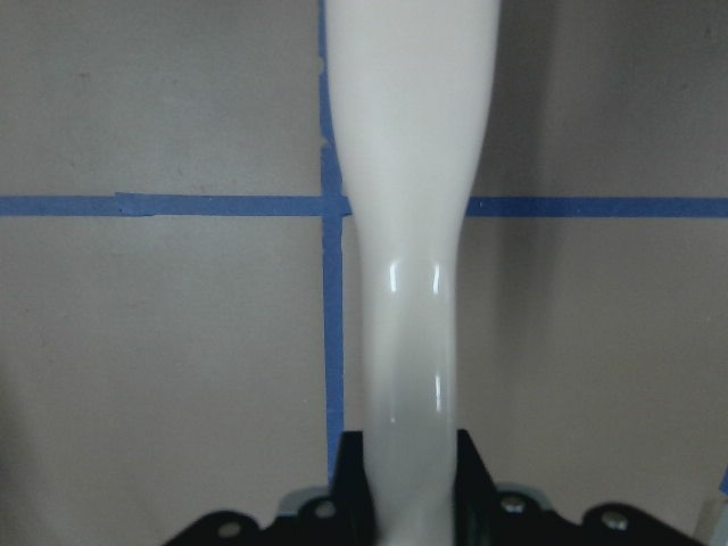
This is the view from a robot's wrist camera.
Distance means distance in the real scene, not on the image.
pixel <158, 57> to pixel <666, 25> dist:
21.7 centimeters
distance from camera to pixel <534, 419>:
30.2 centimeters
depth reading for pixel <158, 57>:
22.5 centimeters
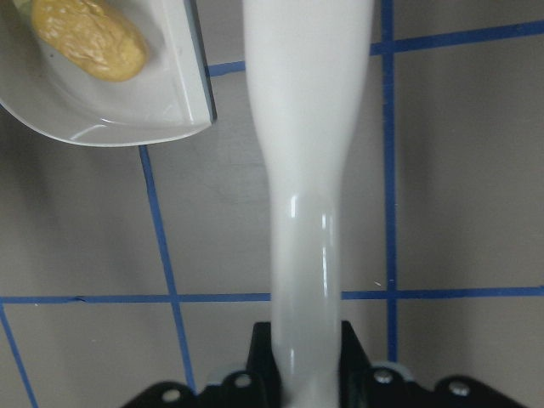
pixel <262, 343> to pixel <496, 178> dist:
30.1 centimeters
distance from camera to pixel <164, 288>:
44.4 centimeters
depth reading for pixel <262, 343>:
13.7 centimeters
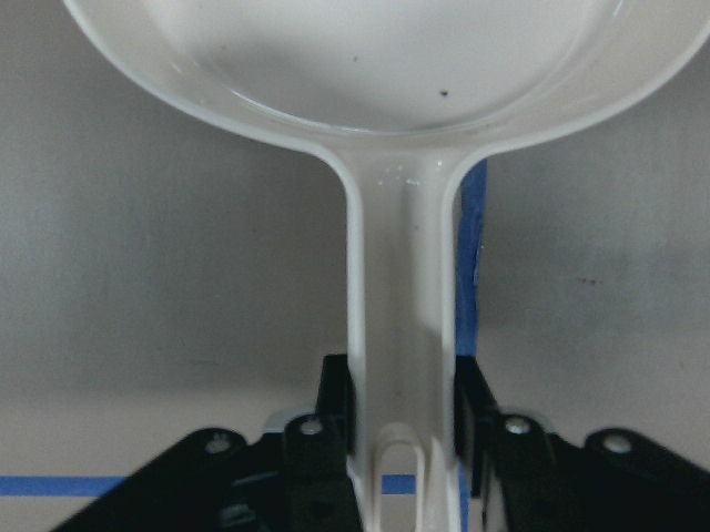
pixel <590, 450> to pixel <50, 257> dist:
20.7 centimeters
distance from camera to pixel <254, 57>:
18.8 centimeters
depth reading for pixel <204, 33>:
18.5 centimeters
